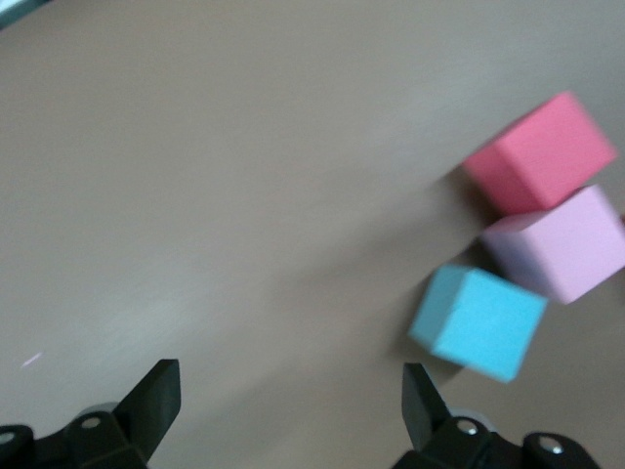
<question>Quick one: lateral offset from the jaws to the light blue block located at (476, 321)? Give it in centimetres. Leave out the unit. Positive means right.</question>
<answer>12.1</answer>
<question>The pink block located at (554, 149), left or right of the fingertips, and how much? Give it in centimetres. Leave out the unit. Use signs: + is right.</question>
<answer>17.7</answer>
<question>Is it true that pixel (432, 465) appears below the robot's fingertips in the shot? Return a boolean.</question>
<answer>True</answer>
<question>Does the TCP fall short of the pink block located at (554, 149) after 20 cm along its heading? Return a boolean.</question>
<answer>False</answer>
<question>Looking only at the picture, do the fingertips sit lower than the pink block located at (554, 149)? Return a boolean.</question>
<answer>True</answer>
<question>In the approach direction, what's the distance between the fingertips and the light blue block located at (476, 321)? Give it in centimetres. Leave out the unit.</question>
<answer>9.6</answer>
